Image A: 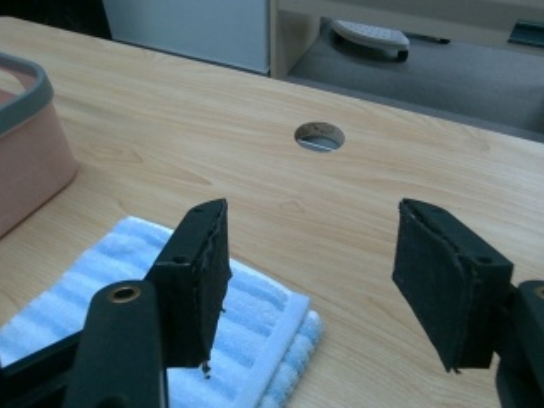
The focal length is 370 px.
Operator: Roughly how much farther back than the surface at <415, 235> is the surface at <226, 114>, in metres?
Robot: Roughly 0.305 m
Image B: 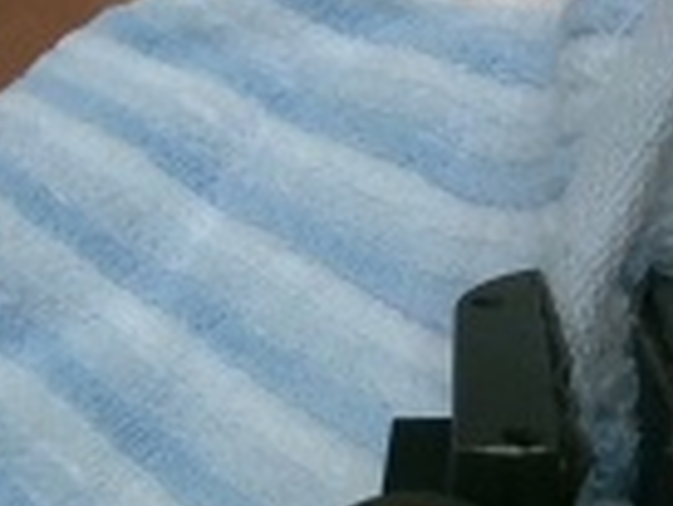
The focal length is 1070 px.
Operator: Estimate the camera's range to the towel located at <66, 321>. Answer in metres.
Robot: Roughly 0.172 m
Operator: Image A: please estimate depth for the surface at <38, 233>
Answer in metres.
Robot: Roughly 0.281 m
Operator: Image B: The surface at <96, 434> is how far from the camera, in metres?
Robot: Roughly 0.157 m
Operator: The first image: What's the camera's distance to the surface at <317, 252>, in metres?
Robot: Roughly 0.269 m
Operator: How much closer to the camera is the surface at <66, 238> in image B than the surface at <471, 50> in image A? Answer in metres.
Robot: 1.628 m
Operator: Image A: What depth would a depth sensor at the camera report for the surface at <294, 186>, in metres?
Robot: Roughly 0.317 m
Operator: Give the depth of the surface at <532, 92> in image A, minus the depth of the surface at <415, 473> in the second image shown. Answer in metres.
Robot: 1.455 m
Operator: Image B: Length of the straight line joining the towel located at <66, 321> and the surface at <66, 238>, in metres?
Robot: Roughly 0.015 m
